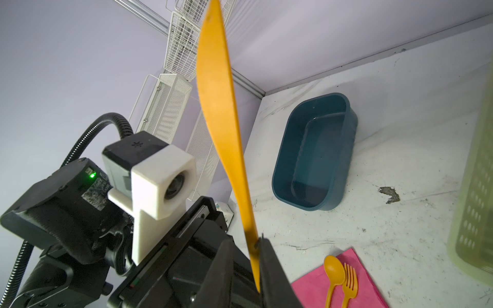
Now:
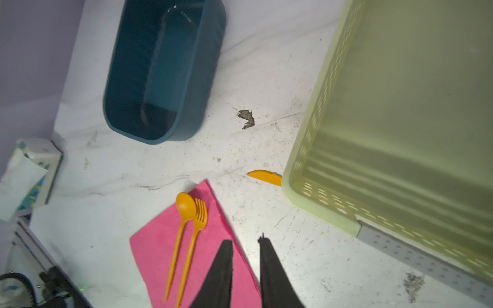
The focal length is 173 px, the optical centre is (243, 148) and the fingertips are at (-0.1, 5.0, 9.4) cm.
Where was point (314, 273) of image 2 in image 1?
out of view
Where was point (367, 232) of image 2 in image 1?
out of view
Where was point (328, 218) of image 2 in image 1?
out of view
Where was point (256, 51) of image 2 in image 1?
[390, 140]
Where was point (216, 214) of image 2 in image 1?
[367, 285]
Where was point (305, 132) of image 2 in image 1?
[465, 209]
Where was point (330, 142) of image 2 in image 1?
out of view
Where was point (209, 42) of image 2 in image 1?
[347, 139]
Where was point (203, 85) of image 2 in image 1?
[344, 168]
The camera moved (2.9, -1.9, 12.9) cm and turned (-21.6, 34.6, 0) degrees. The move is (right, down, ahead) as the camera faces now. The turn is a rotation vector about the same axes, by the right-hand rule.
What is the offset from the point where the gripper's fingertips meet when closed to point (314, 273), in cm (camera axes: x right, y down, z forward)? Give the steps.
Same point in image 1: out of view, so can't triangulate
Depth by eye ≈ 21.0 cm
Right of the camera ≈ 8.7 cm
Down from the camera ≈ 14.2 cm
From the fingertips = (right, down, depth) − fingertips = (8.7, 14.2, 21.0) − (-0.1, 5.0, 9.4) = (8.8, 9.2, 11.6) cm
Between the fingers? no
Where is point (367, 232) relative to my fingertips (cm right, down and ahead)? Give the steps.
Same point in image 1: out of view, so can't triangulate
Depth by eye ≈ 12.8 cm
Right of the camera ≈ 9.2 cm
Down from the camera ≈ 5.8 cm
From the fingertips = (right, down, depth) − fingertips = (9.2, 5.8, 12.8) − (-0.1, 5.0, 9.4) = (9.3, 0.8, 3.4) cm
Between the fingers? no
